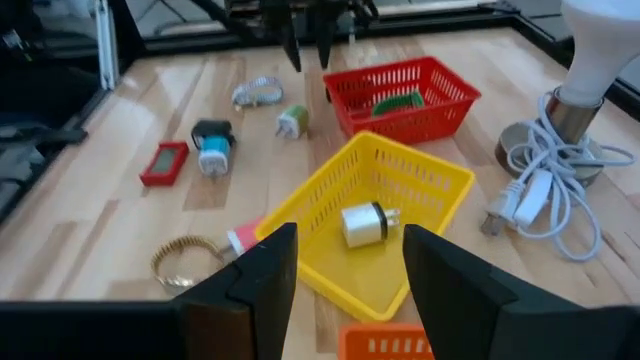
(1) please estimate depth for the point at <243, 72>
Use inches. No need to be exact. Leave out the unit.
Solution: 22
(2) please estimate depth for the point at <457, 140>
Use inches. No need to be exact. Leave out the unit.
Solution: 15
(3) please estimate depth for the point at <457, 145>
Use inches. No need to be exact. Leave out the unit.
Solution: 15
(4) please estimate depth for the point at <140, 105>
Use inches. No need to be exact. Leave out the unit.
Solution: 19
(5) please estimate depth for the point at <532, 66>
Use inches. No need to be exact. Leave out the unit.
Solution: 20
(6) please estimate depth for the point at <570, 283>
Use inches. No need to be exact. Leave out the unit.
Solution: 10
